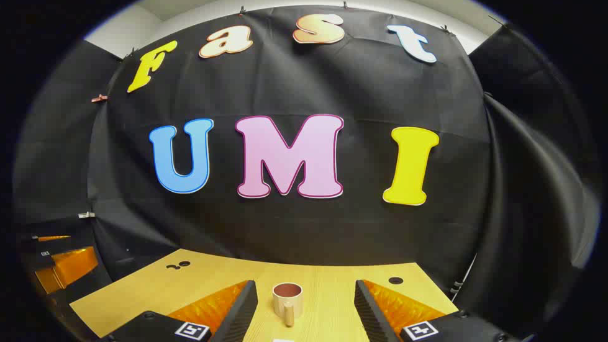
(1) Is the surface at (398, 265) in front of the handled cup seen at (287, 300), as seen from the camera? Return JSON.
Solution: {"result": false}
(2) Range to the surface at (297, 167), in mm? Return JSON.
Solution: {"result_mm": 662}
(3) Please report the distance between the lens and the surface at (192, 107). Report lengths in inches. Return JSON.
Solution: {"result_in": 26.0}
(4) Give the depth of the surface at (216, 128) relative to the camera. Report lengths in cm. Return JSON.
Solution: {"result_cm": 67.6}
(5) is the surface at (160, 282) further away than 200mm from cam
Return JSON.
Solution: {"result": true}
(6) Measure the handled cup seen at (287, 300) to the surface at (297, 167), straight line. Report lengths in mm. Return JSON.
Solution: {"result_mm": 458}
